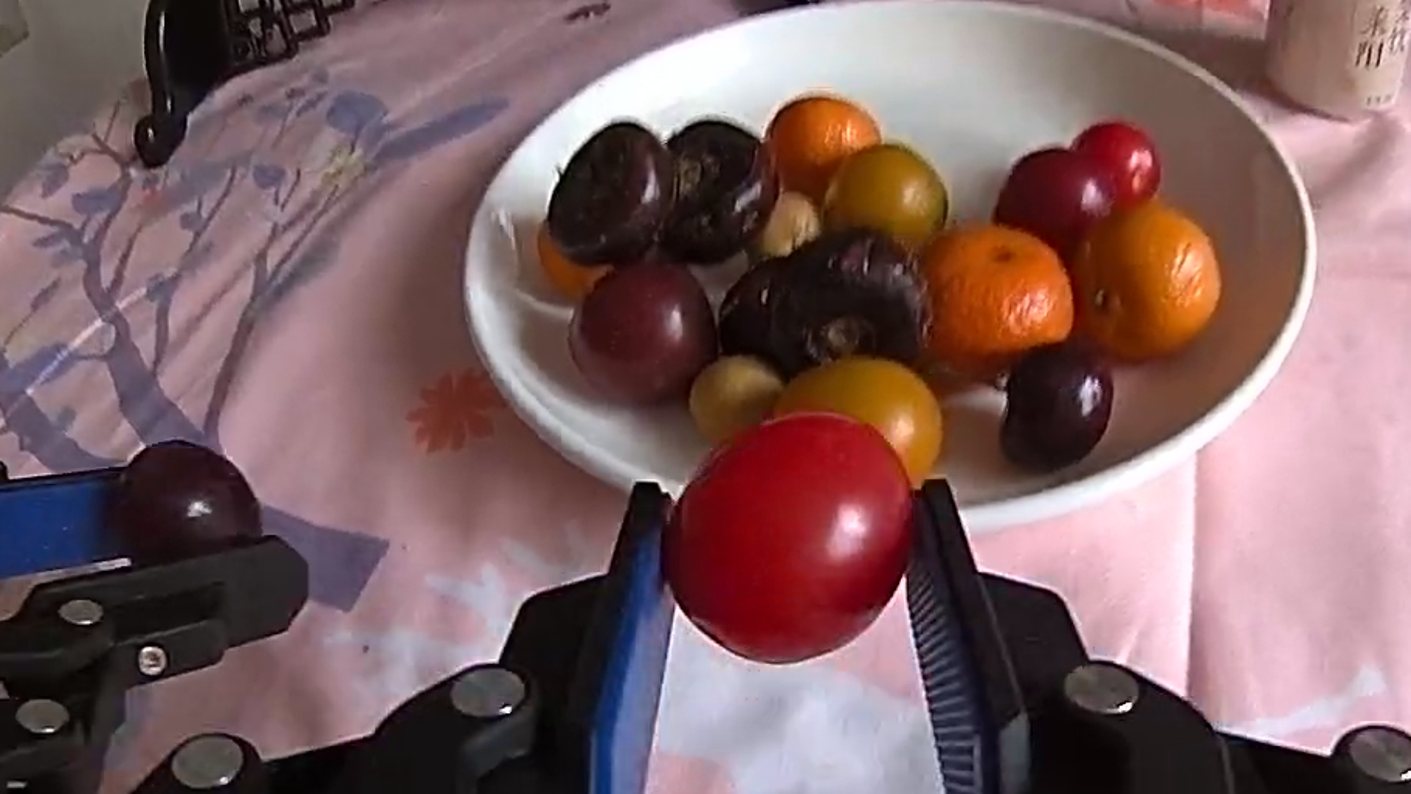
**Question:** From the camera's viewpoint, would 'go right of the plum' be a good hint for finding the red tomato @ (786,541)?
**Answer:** yes

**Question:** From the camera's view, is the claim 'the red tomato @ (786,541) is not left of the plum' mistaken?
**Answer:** no

